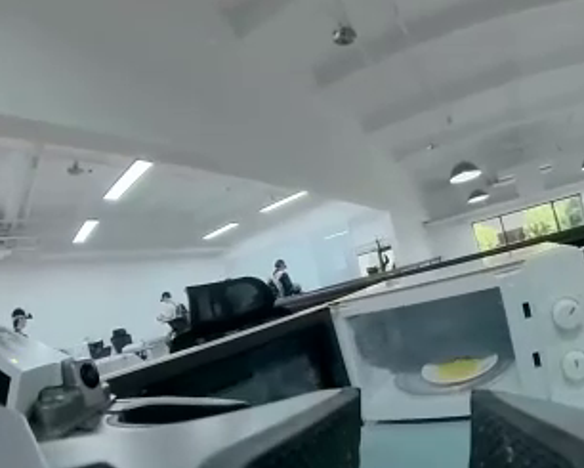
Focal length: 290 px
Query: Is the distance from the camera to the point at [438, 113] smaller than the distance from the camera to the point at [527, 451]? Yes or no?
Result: no
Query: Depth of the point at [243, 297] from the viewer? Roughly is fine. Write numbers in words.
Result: four feet
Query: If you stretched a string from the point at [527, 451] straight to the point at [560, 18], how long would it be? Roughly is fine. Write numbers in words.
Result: fifteen feet
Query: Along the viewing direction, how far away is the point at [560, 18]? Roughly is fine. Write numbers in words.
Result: seven feet
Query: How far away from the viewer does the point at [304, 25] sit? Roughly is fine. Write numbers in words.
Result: nine feet
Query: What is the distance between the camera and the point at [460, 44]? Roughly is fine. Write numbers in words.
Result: nine feet
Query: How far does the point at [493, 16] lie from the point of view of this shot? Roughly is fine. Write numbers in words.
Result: eight feet
